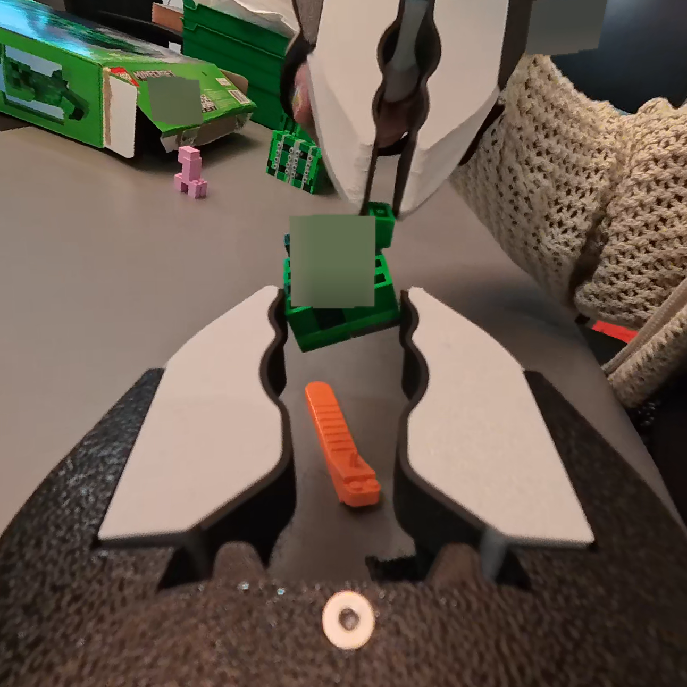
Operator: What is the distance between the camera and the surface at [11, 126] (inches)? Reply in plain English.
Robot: In camera coordinates, the surface at [11, 126] has a depth of 16 in.
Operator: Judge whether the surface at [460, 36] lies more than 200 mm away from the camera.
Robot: No
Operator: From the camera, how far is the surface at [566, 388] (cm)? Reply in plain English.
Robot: The surface at [566, 388] appears at a camera distance of 31 cm.
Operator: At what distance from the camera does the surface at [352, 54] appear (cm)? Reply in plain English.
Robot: Looking through the camera, the surface at [352, 54] is about 14 cm away.
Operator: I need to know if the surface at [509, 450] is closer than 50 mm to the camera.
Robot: No
